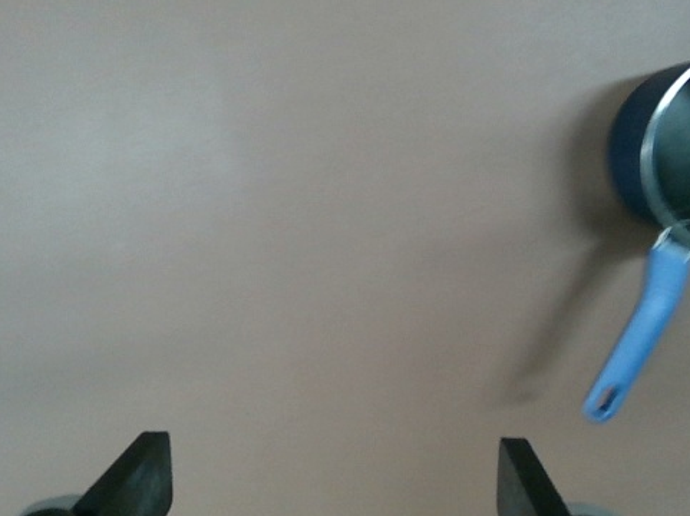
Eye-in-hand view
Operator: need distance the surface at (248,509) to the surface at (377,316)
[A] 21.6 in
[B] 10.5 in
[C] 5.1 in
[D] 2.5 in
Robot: [B]
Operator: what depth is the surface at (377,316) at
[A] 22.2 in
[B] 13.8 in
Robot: [A]
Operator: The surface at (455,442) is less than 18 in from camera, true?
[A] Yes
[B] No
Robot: [B]
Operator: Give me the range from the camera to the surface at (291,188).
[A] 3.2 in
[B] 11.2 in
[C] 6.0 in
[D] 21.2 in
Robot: [D]
